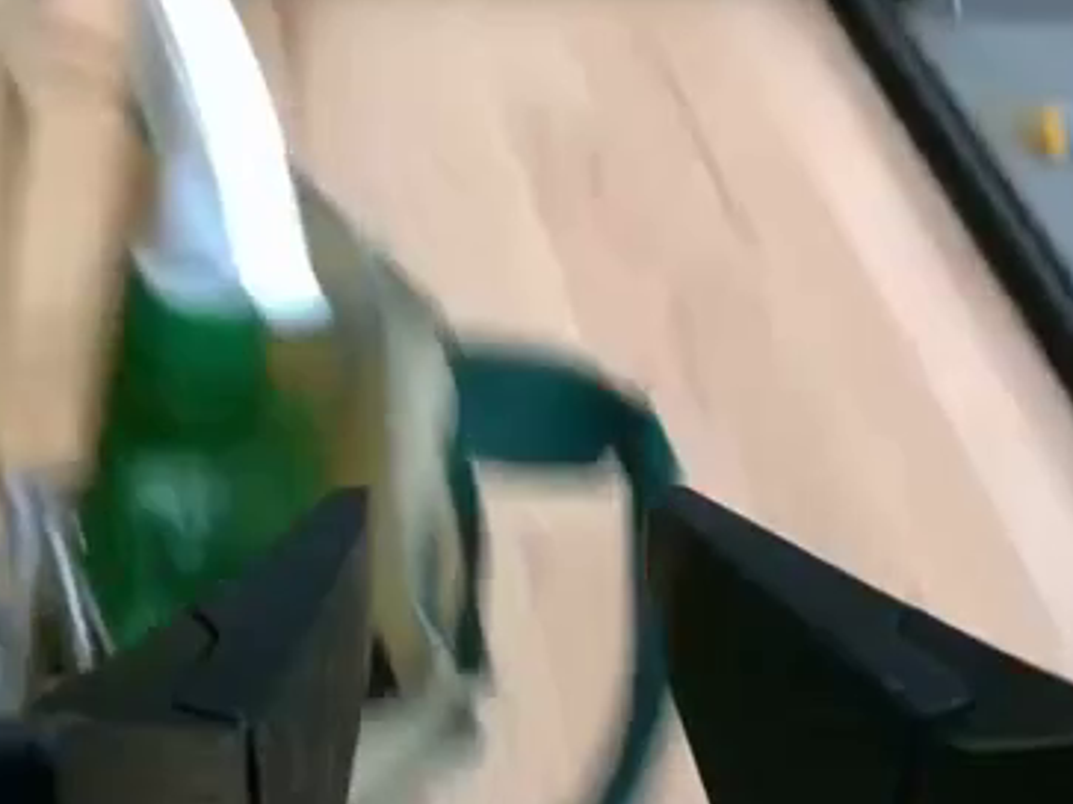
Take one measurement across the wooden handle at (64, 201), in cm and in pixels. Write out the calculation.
Real span ≈ 2.2 cm
Opposite edges: (18, 200), (142, 204)
Span in pixels = √((142 - 18)² + (204 - 200)²) = 124 px
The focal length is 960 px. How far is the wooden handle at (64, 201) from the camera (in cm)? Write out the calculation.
Depth = focal length · real span / span in pixels = 960 · 2.2 / 124 = 17.0 cm
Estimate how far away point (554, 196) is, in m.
0.41
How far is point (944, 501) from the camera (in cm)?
36.1
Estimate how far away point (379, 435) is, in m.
0.18
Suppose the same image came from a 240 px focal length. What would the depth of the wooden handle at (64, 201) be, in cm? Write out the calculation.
Depth = focal length · real span / span in pixels = 240 · 2.2 / 124 = 4.3 cm
